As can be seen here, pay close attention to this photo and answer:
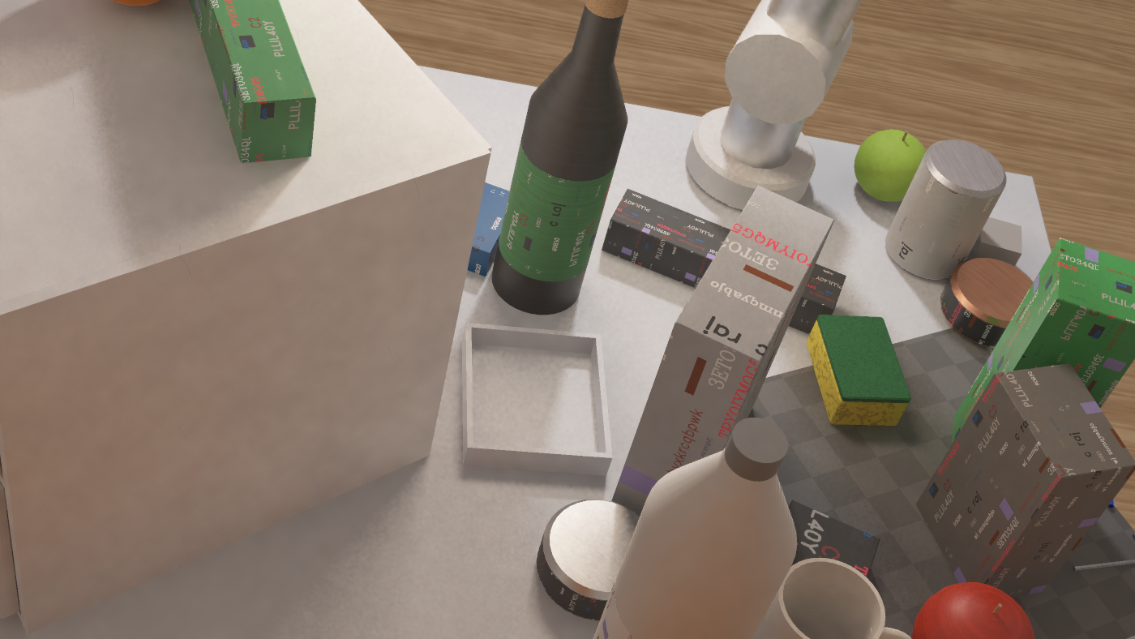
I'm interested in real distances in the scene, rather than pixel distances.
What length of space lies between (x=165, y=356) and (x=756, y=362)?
0.364 metres

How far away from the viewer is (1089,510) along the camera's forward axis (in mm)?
1072

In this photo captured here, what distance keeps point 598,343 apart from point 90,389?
46.9cm

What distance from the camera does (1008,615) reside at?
103.9 centimetres

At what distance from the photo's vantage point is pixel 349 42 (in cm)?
96.6

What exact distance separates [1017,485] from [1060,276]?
152 millimetres

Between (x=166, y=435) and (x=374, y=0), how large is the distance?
2.169m

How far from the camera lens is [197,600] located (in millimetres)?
1016

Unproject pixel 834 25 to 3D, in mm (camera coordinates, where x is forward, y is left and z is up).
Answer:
(1268, -223, 245)

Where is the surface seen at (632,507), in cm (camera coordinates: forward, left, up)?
(111.1, -4.8, -13.7)

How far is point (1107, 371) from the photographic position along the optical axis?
1.101 metres

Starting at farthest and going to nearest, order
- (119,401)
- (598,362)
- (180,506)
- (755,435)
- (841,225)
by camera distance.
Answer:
(841,225) > (598,362) > (180,506) > (119,401) > (755,435)

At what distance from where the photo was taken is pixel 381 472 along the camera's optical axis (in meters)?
1.109

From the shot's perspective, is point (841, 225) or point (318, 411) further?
point (841, 225)

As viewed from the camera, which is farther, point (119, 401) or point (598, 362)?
point (598, 362)

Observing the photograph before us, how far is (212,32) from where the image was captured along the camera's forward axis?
2.949ft

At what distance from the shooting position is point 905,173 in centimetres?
139.7
